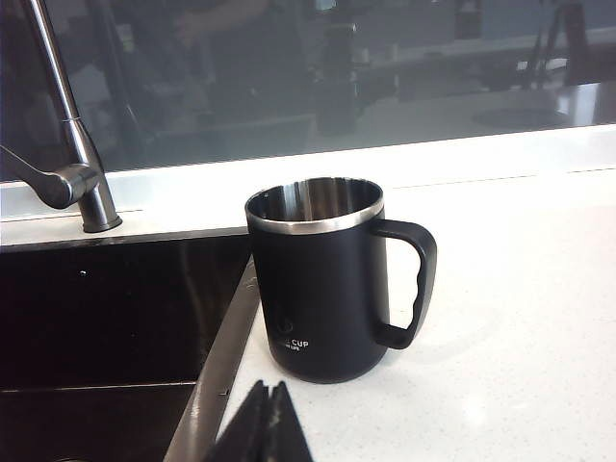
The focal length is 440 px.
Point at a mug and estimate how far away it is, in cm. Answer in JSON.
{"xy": [323, 279], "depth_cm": 23.9}
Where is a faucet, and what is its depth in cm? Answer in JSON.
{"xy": [68, 115], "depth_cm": 53.6}
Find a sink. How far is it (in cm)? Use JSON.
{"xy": [107, 308], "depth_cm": 53.0}
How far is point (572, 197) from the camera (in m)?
0.52
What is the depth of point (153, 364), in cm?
55.7
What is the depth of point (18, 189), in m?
0.63
